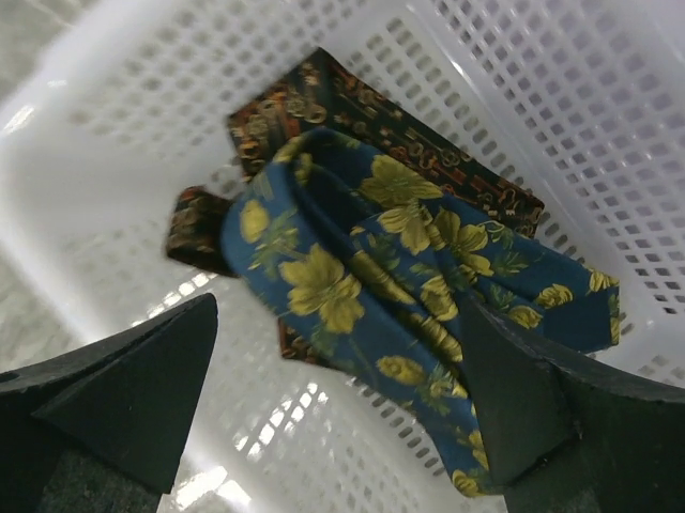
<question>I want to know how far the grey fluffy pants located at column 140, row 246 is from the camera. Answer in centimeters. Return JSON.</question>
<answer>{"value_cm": null}</answer>
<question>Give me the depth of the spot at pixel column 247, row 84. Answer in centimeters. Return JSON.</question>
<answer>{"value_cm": 23.4}</answer>
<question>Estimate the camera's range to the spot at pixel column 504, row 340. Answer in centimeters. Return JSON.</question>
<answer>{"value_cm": 10.4}</answer>
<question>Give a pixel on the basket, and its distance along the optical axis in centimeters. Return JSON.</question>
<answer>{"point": [535, 87], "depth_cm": 22.9}</answer>
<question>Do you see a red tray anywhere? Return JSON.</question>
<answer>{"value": false}</answer>
